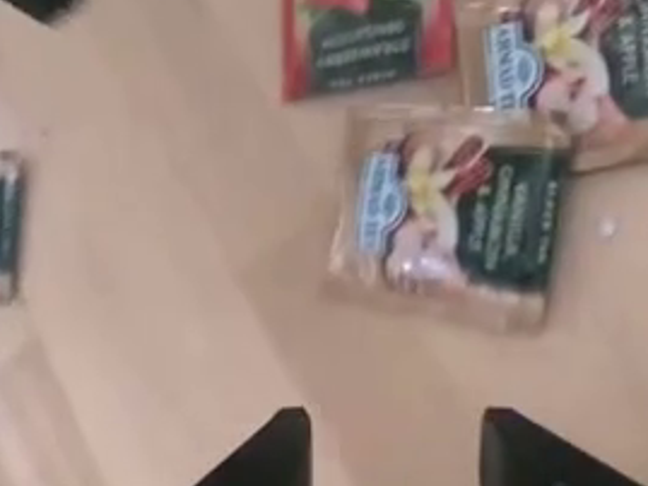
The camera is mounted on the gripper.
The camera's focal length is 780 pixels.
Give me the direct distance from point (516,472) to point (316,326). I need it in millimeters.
182 mm or so.
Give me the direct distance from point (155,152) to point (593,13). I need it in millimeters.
169 mm or so.
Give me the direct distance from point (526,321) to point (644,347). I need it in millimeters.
34 mm or so.
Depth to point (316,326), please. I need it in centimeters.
Roughly 26.8 cm from the viewpoint.
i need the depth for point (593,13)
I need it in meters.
It's roughly 0.235 m from the lens.
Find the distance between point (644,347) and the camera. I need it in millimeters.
Close to 217 mm.
